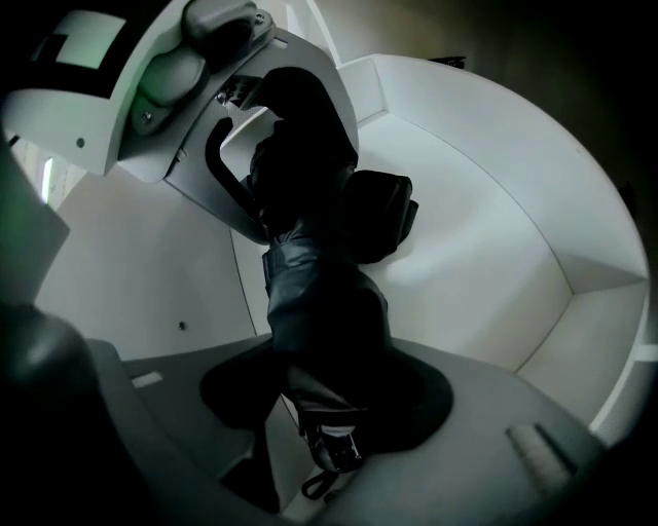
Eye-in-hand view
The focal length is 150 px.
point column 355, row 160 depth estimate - 13 cm.
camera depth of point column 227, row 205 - 10 cm.
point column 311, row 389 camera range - 7 cm.
